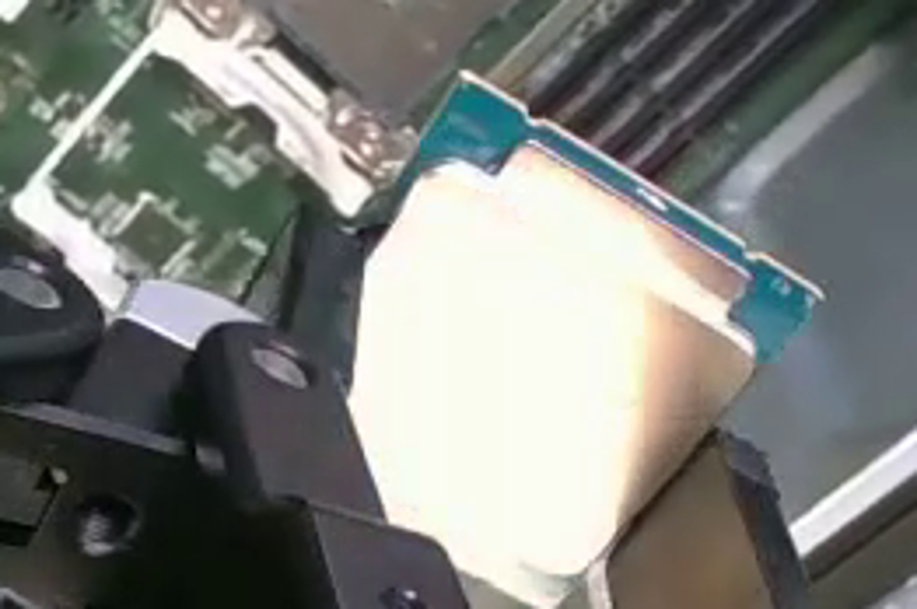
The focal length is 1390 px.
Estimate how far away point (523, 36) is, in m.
0.322
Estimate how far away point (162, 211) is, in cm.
34.6
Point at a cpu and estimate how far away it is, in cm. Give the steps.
Pixel: (540, 365)
Edges: (367, 259), (683, 455)
Apparent size = √((683 − 367)² + (455 − 259)²) = 372 px
True size ≈ 4.0 cm
Distance = focal length × true size ÷ apparent size = 1390 × 4.0 ÷ 372 = 14.9 cm
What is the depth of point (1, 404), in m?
0.097
